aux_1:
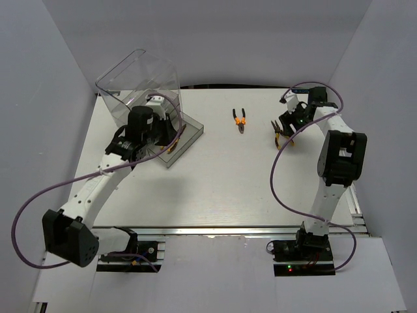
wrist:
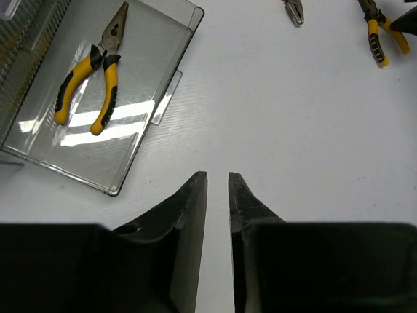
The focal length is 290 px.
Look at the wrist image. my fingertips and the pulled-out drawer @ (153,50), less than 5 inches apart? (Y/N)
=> N
